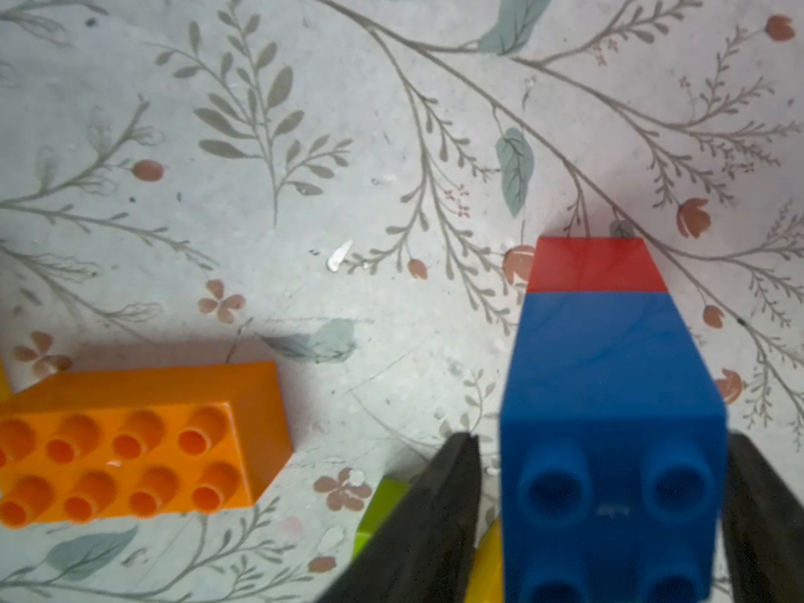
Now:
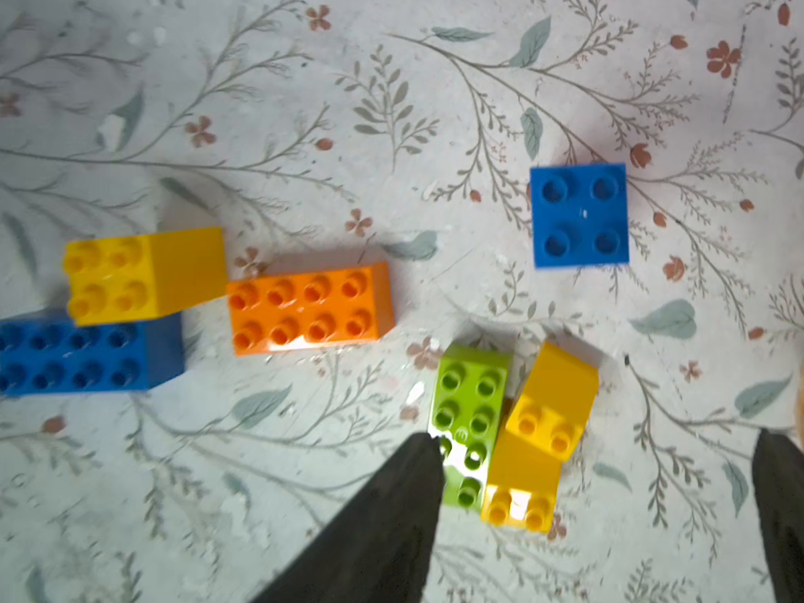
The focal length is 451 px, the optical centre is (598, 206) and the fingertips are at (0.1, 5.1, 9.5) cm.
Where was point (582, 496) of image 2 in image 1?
out of view
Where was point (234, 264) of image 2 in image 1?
[13, 357]
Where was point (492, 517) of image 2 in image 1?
out of view
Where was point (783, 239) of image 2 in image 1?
out of view
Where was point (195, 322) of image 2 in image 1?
out of view
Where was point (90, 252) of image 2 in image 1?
out of view
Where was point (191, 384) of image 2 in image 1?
out of view
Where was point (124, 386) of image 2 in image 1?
out of view
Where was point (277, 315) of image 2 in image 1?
[75, 470]
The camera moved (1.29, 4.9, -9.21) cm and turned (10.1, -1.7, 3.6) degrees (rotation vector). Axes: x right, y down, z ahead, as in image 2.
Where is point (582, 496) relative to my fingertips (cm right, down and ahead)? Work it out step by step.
In image 1: out of view, so can't triangulate
Depth by eye ≈ 23.2 cm
Right of the camera ≈ -0.8 cm
Down from the camera ≈ 13.9 cm
From the fingertips = (right, down, depth) - fingertips = (-0.8, 13.9, 23.2) - (0.1, 5.1, 9.5) = (-0.9, 8.8, 13.7) cm
Between the fingers? no
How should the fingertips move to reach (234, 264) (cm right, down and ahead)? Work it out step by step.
In image 1: (13, 357)
Lens distortion: small
With the camera's turn undone = (13, 357) rotated by (-10.1, 1.7, -3.6) degrees = (14, 483)
Shift in x = 14 - 234 = -220 px
Pixels from centre = 14 - 598 = -584 px
Depth = (focal length * move right - pixels from centre * move ahead) / shift = (451 * 1.29 - (-584) * (-9.21)) / (-220) = (581.79 - 5378.64) / (-220) = -4796.85 / (-220) = 21.8 cm
Right of the camera = (x - centre x) * depth / focal length = (234 - 598) * 21.8 / 451 = -17.6 cm
Down from the camera = (y - centre y) * depth / focal length = (264 - 206) * 21.8 / 451 = 2.8 cm
From the fingertips = (right, down, depth) - fingertips = (-17.6, 2.8, 21.8) - (0.1, 5.1, 9.5) = (-17.7, -2.3, 12.3) cm
Between the fingers? no
